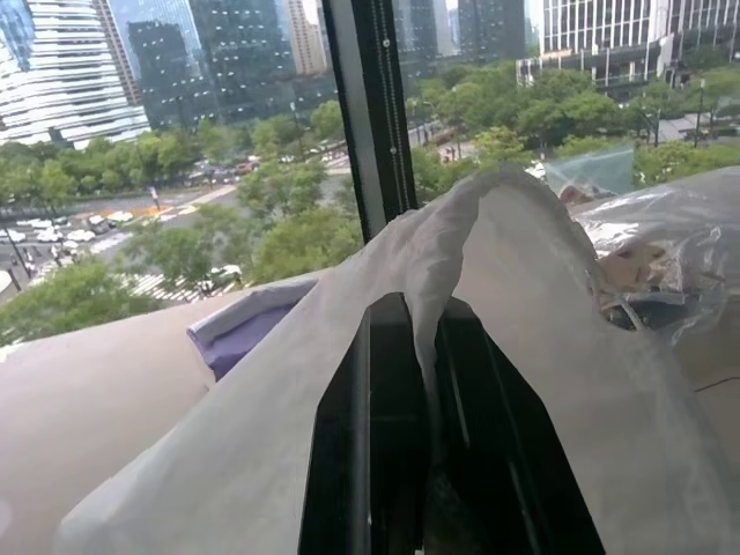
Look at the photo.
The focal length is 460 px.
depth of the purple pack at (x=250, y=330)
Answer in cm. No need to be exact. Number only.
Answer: 38
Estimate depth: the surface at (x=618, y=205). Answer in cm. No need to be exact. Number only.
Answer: 51
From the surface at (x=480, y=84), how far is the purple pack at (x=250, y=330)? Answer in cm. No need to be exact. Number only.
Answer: 81
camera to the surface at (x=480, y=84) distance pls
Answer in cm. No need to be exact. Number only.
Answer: 97
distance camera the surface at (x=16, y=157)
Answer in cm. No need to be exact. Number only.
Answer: 94
